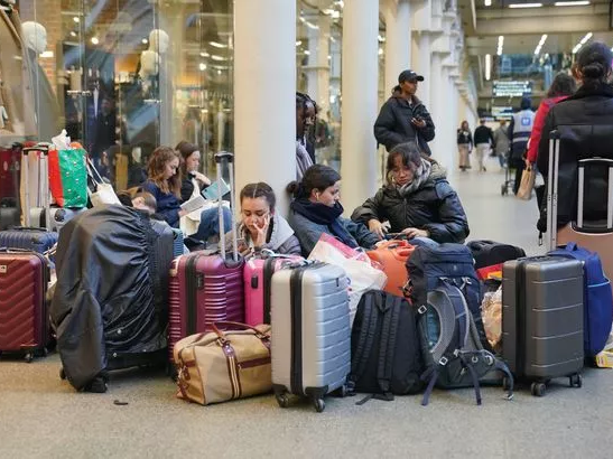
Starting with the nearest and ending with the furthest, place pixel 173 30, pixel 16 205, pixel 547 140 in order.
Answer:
pixel 547 140, pixel 16 205, pixel 173 30

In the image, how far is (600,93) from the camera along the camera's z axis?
18.2ft

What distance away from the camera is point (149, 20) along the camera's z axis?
11727mm

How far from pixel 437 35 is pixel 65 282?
670 inches

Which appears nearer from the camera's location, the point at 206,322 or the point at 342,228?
the point at 206,322

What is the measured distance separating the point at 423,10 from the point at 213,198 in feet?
41.6

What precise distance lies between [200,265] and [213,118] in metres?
8.84

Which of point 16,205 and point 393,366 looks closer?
point 393,366

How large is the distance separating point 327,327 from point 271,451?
2.30 ft

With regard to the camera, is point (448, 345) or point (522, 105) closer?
point (448, 345)

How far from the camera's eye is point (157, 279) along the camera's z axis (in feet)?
15.7

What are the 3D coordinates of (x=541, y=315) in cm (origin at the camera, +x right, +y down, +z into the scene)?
(118, 43, 440)

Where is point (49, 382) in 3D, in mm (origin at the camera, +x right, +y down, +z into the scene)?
(-1392, 830, 4710)

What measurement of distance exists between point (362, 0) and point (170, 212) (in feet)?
17.7

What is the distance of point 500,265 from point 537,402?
169cm

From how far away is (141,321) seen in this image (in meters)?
4.71

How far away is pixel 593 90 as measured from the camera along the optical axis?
5572mm

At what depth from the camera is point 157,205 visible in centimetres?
675

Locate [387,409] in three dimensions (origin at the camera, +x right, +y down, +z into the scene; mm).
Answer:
(390, 869, 4217)

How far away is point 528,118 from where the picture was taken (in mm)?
15618

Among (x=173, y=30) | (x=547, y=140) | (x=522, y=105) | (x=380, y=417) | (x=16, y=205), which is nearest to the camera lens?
(x=380, y=417)

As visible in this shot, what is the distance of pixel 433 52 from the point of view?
24166mm

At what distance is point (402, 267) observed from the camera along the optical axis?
5033mm
